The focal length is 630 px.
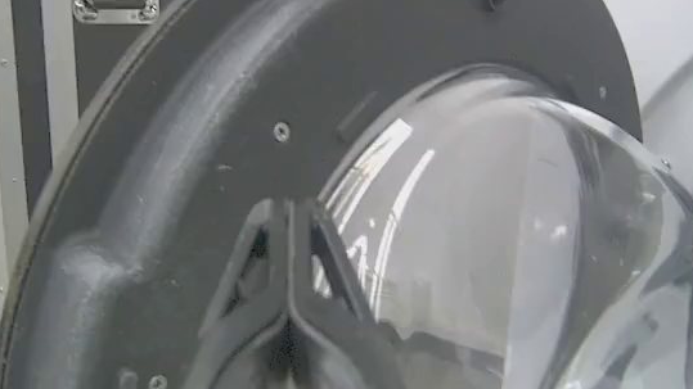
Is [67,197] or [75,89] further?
[75,89]

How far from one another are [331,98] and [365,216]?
5.2 centimetres

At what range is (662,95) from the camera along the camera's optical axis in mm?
521

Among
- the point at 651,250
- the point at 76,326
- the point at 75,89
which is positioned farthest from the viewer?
the point at 75,89

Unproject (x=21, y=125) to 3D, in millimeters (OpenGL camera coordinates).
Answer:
(-419, 89, -779)

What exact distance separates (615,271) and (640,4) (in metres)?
0.273

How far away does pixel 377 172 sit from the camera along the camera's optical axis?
277mm

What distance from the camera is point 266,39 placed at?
0.243 meters

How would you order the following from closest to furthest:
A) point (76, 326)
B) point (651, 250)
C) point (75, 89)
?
1. point (76, 326)
2. point (651, 250)
3. point (75, 89)

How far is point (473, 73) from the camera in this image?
1.025 feet

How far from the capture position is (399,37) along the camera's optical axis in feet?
0.919

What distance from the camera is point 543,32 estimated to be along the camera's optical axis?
0.346 m

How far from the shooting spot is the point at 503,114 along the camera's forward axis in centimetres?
30.7

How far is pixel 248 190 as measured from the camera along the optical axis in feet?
0.804

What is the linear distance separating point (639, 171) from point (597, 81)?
0.083 metres

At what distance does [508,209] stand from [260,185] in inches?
4.96

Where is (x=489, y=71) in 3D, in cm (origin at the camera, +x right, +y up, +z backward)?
(7.1, 6.2, -31.9)

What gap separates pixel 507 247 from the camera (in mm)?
304

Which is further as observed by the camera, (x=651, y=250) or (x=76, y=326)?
(x=651, y=250)

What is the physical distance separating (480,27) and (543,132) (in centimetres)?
6.1

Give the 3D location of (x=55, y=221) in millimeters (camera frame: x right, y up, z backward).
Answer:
(-104, -10, -218)
